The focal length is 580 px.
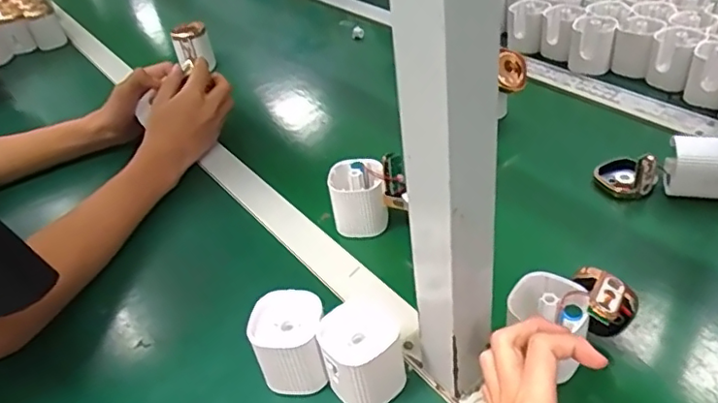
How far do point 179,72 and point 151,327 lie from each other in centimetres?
35.8

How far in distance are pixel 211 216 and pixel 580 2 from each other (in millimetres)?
621

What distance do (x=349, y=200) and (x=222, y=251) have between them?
166 millimetres

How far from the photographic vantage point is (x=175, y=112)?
0.70 meters

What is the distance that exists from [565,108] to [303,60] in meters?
0.90

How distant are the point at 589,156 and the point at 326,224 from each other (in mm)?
385

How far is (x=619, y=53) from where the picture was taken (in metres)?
0.78

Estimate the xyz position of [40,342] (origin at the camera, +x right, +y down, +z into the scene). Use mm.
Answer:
(-297, 131, 538)

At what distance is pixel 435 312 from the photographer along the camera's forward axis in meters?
0.42

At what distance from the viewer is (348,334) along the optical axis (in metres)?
0.43

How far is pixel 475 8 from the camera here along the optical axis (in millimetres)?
260

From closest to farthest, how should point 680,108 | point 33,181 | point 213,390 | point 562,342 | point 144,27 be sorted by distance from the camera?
point 562,342, point 213,390, point 680,108, point 33,181, point 144,27

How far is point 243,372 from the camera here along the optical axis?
1.616ft

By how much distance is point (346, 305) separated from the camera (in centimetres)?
43.5

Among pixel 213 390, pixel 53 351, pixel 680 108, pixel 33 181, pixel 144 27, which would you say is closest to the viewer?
pixel 213 390

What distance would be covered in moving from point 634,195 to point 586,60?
27.6 centimetres

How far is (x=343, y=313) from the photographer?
434mm

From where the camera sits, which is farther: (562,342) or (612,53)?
(612,53)

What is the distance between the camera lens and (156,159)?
2.259 ft

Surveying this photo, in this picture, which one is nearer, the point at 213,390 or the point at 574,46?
the point at 213,390

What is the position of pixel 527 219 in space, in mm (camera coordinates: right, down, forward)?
(235, 25, 806)

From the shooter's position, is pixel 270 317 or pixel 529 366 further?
pixel 270 317

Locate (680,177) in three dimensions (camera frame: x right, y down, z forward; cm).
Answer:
(32.0, -2.4, 57.4)
